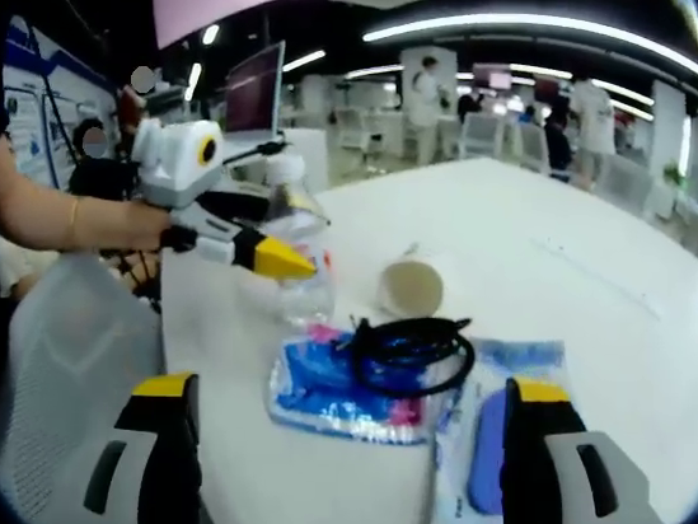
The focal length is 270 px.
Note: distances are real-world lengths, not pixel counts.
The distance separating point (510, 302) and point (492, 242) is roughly 0.15 m.
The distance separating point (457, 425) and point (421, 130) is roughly 3.43 m.
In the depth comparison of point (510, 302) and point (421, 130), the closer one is point (510, 302).
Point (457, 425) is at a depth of 0.17 m.
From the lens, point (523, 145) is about 1.90 m away.
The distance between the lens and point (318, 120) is 4.52 m.
